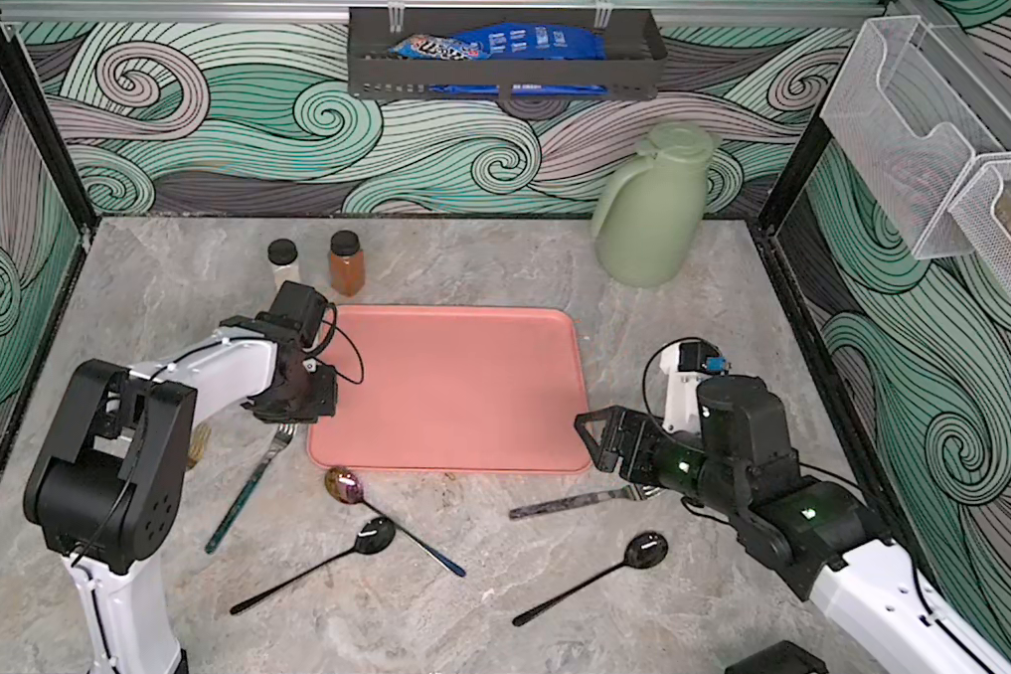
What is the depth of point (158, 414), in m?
0.518
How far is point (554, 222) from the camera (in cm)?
124.1
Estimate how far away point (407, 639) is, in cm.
81.1
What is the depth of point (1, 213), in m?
1.028
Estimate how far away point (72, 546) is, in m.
0.539
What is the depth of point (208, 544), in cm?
87.2
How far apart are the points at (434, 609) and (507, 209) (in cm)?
68.3
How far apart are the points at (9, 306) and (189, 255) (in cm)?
27.1
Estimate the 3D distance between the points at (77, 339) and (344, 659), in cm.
60.1
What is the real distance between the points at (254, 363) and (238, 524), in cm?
30.4
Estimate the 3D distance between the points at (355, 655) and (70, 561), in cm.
39.0
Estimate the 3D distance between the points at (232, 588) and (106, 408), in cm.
39.0
